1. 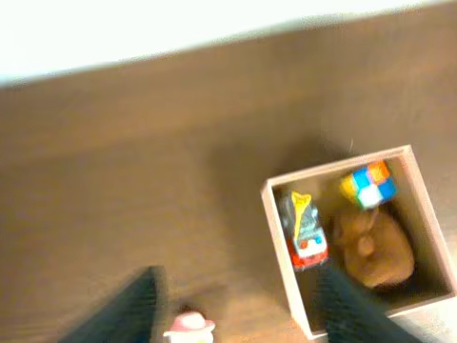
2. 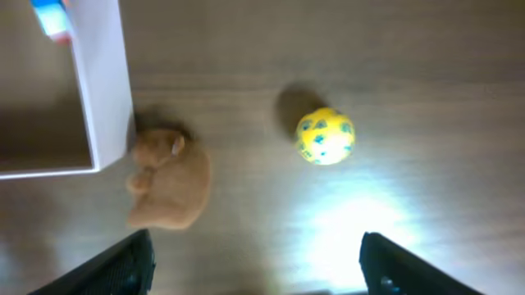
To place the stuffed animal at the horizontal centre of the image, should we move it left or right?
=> right
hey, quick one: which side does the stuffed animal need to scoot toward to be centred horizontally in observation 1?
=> left
